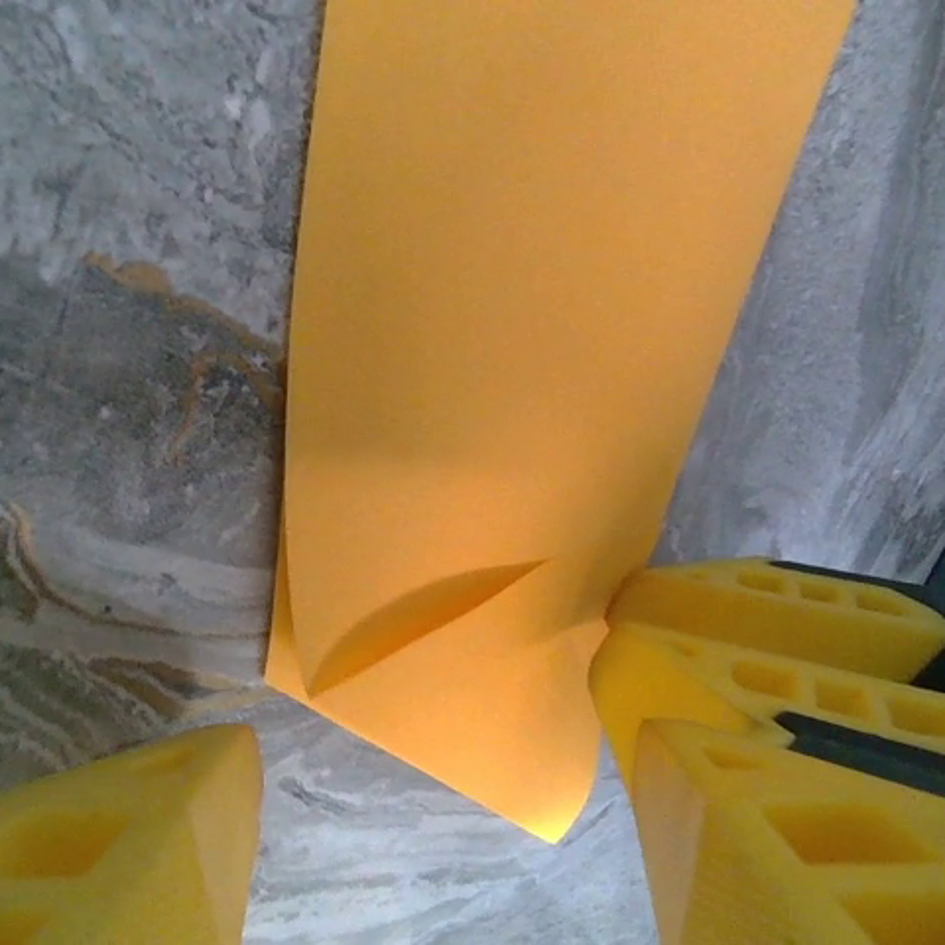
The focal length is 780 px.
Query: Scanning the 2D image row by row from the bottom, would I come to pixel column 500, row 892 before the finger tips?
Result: yes
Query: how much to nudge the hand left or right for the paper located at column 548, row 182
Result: right 13 millimeters
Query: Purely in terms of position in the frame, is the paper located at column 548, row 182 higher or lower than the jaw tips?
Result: higher
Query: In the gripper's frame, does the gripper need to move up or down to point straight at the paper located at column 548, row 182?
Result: up
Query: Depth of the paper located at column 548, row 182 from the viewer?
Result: approximately 99 millimeters
